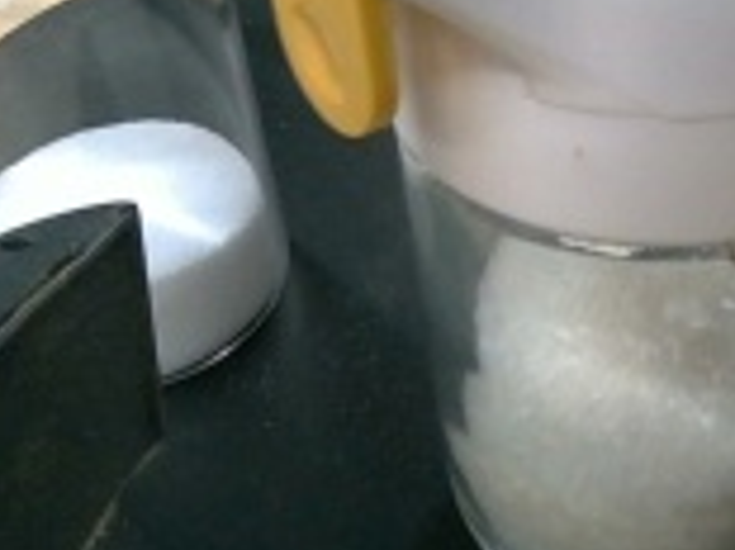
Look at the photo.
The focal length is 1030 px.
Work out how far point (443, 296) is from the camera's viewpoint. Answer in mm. Somewhere near 123 millimeters.
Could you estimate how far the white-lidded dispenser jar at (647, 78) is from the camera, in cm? Around 8 centimeters.
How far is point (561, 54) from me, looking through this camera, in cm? I'd estimate 8 centimeters.
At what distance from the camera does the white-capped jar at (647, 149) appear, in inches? It's roughly 3 inches from the lens.
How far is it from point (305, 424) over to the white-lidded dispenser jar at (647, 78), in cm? Estimated: 12 centimeters.
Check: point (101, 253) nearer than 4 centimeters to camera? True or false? False.
